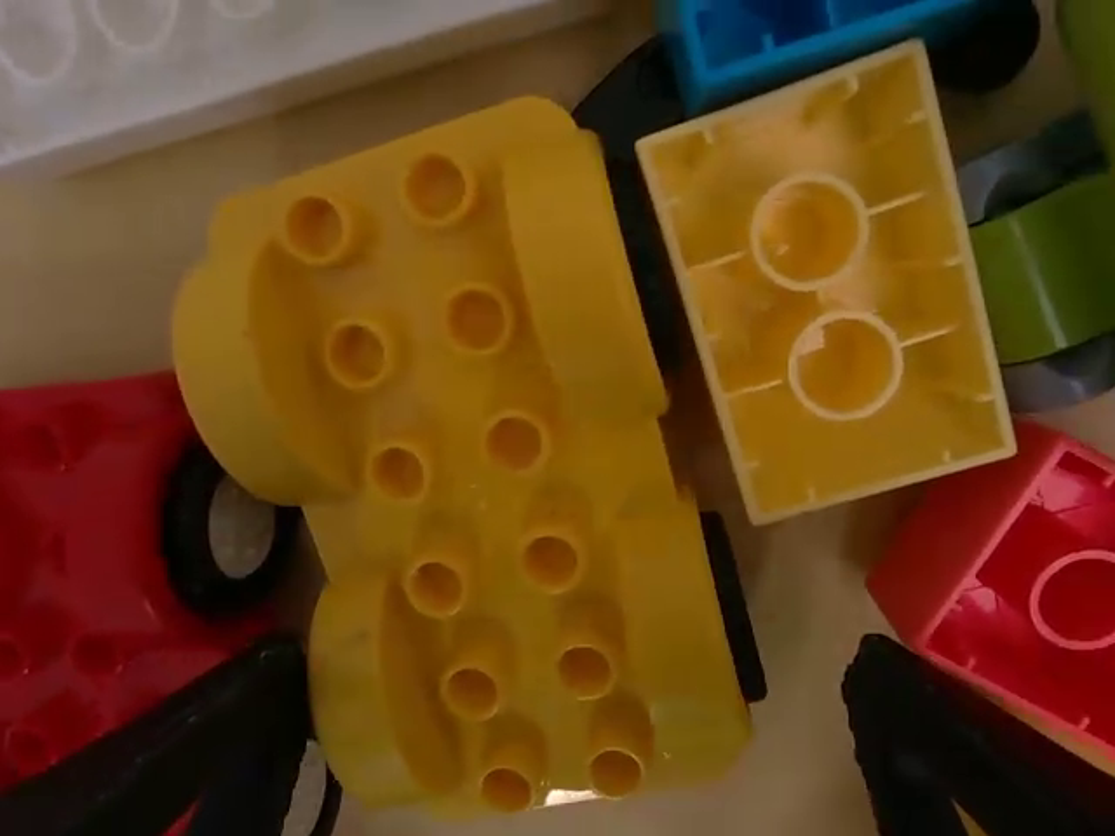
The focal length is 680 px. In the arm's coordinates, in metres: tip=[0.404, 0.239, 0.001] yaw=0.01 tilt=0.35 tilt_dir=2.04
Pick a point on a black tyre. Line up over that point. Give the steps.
Black tyre: pixel (225, 532)
Going straight down, the gripper lands at: (575, 671)
Gap right in the picture ~ -0.054 m
Gap up in the picture ~ 0.018 m
Picture right, in the arm's axes = (cos(yaw), sin(yaw)) = (cos(0.01), sin(0.01)) = (1.000, 0.010)
Picture up, in the arm's axes = (-sin(yaw), cos(yaw)) = (-0.010, 1.000)
Move = gap right * picture right + gap up * picture up = -0.054 * (1.000, 0.010) + 0.018 * (-0.010, 1.000) = (-0.054, 0.017) m
New position = tip + move = (0.404, 0.239) + (-0.054, 0.017) = (0.350, 0.256) m
Distance to move = sqrt((-0.054)**2 + 0.017**2) = 0.057 m
Lined up before moving (within 0.02 m)? 0.057 >= 0.02, so no
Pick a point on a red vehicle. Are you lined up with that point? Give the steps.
Red vehicle: pixel (79, 591)
Going straight down, the gripper lands at: (575, 671)
Gap right in the picture ~ -0.068 m
Gap up in the picture ~ 0.012 m
Picture right, in the arm's axes = (cos(yaw), sin(yaw)) = (cos(0.01), sin(0.01)) = (1.000, 0.010)
Picture up, in the arm's axes = (-sin(yaw), cos(yaw)) = (-0.010, 1.000)
Move = gap right * picture right + gap up * picture up = -0.068 * (1.000, 0.010) + 0.012 * (-0.010, 1.000) = (-0.068, 0.011) m
New position = tip + move = (0.404, 0.239) + (-0.068, 0.011) = (0.336, 0.250) m
Distance to move = sqrt((-0.068)**2 + 0.011**2) = 0.069 m
Lined up (within 0.02 m)? 0.069 >= 0.02, so no
